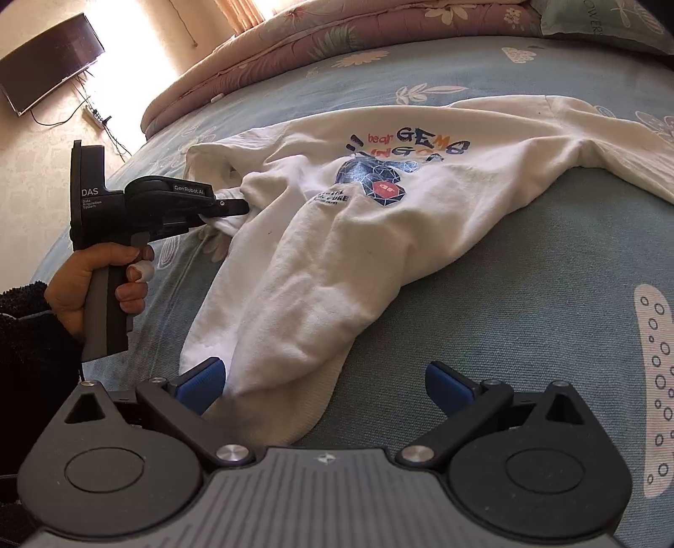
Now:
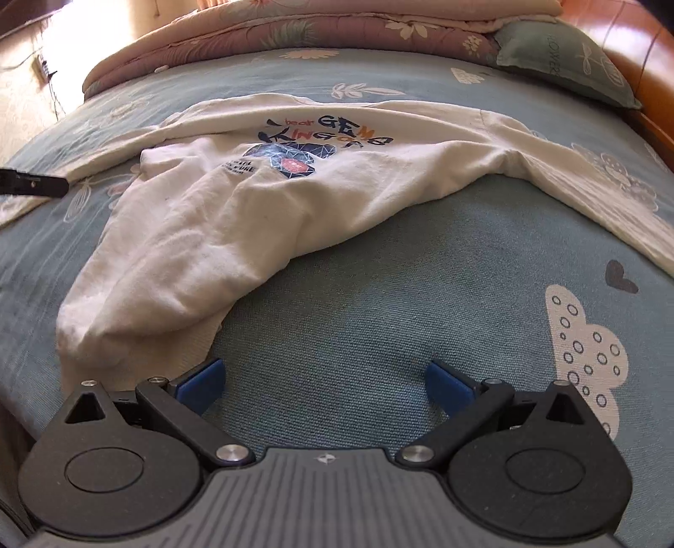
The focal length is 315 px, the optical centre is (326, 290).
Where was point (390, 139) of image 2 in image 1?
[467, 144]
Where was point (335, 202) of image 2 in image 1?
[434, 230]
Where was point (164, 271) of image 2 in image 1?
[283, 324]
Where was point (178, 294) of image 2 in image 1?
[299, 344]
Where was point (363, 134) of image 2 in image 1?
[439, 142]
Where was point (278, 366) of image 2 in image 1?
[397, 397]
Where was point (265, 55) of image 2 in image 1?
[317, 67]
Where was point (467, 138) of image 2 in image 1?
[540, 132]
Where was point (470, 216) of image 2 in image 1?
[558, 221]
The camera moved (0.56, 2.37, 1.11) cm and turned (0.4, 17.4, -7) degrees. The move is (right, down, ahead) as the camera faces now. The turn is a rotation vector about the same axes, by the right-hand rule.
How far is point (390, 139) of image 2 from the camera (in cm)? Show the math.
Same point in image 1: (467, 144)
Lens distortion: too large to triangulate
Estimated depth ≈ 28.7 cm
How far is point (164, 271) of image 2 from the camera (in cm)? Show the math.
Same point in image 1: (283, 324)
Lens distortion: too large to triangulate
Estimated depth ≈ 14.2 cm
